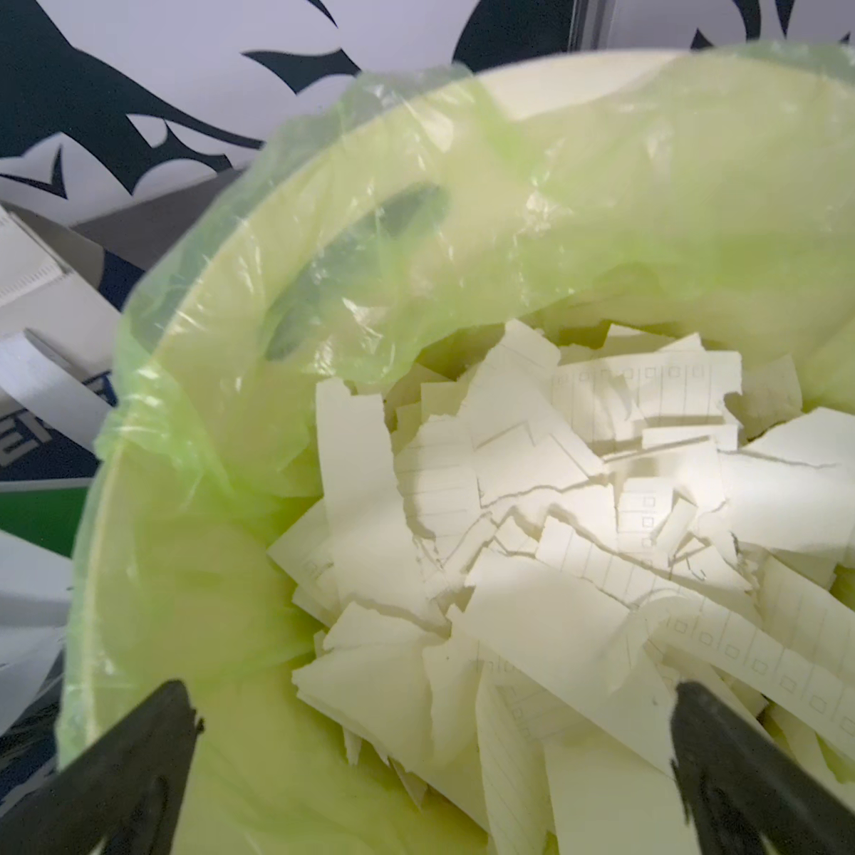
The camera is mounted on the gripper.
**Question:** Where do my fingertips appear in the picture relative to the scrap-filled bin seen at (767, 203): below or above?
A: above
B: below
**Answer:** B

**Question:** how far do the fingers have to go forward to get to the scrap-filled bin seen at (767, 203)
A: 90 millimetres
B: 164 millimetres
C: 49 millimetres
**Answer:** A

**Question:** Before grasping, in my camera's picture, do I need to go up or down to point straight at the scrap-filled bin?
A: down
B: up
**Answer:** B

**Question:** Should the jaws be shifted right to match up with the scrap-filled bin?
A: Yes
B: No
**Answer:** A

